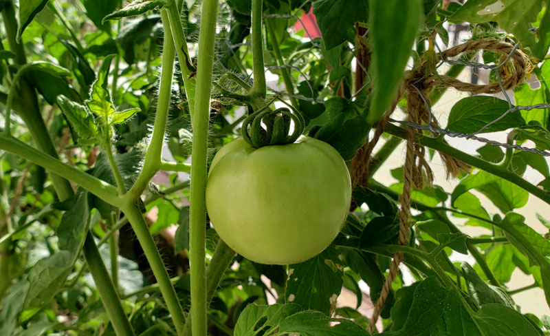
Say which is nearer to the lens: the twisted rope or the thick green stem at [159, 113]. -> the thick green stem
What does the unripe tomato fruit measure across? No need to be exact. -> about 6 cm
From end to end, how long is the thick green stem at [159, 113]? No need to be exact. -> about 9 cm
